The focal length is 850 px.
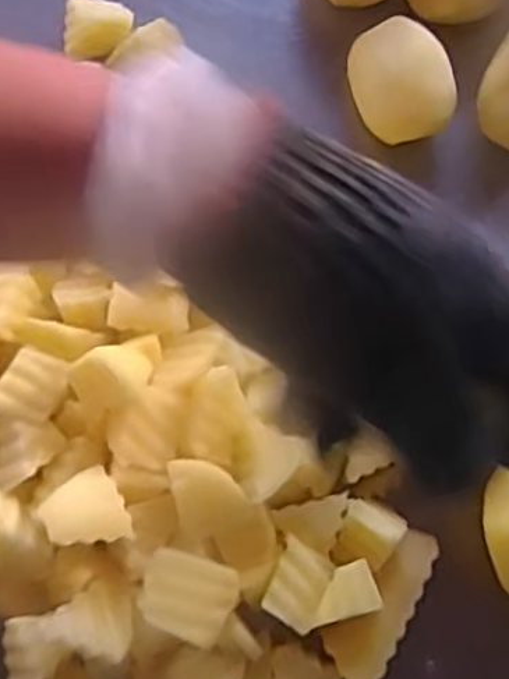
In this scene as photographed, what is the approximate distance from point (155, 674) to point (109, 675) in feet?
0.057

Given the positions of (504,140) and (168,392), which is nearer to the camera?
(168,392)

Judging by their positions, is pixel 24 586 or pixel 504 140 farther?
pixel 504 140

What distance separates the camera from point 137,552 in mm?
337

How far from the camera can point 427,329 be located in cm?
19.6

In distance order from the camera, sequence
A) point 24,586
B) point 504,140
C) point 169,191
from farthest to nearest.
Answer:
point 504,140 > point 24,586 > point 169,191

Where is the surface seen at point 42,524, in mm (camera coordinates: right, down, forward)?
(-79, 69, 334)

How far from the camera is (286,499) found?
13.93 inches

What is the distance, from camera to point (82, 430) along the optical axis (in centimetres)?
35.2

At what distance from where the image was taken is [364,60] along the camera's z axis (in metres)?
0.393

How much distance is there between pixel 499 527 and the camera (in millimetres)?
332

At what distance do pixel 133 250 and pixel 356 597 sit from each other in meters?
0.197

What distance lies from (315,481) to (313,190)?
18.8 cm

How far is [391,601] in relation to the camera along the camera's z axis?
13.52 inches

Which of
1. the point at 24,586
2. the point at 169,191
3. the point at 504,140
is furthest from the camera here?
the point at 504,140

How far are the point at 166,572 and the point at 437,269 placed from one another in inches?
7.22

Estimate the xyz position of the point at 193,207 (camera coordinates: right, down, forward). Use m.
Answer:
(-0.013, -0.029, 0.184)

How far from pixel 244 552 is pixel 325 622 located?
0.134 ft

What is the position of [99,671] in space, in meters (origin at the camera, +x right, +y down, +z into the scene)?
(-0.058, 0.126, 0.342)

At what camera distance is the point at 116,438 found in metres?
0.326

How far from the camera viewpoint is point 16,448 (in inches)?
13.37

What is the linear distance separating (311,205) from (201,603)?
18.9 cm

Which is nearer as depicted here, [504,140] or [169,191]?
[169,191]
